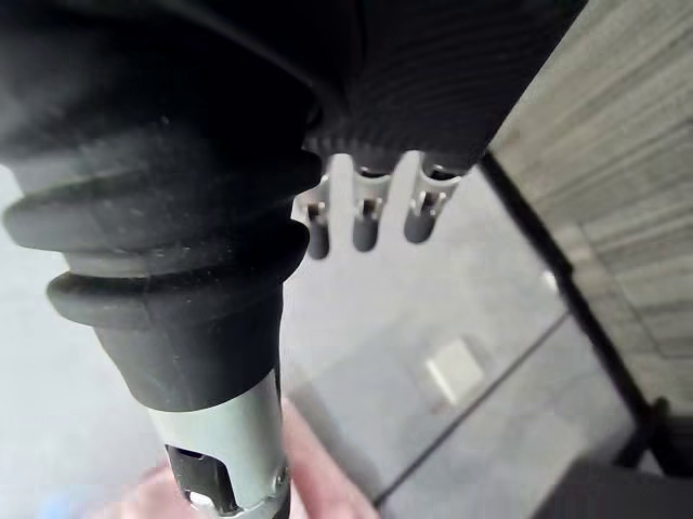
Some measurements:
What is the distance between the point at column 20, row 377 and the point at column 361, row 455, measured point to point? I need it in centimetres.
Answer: 42.9 centimetres
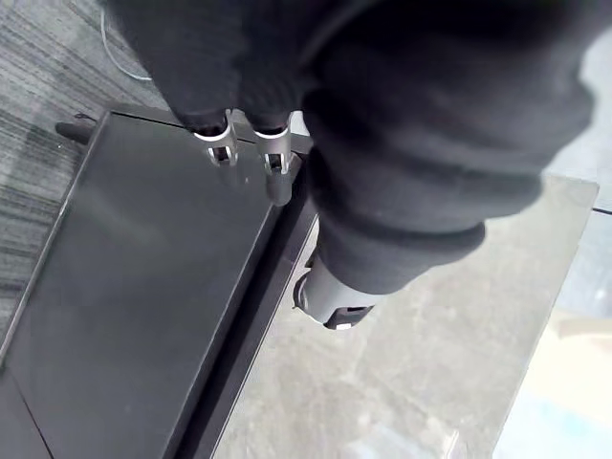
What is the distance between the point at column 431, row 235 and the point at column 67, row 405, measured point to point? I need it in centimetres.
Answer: 38.8 centimetres
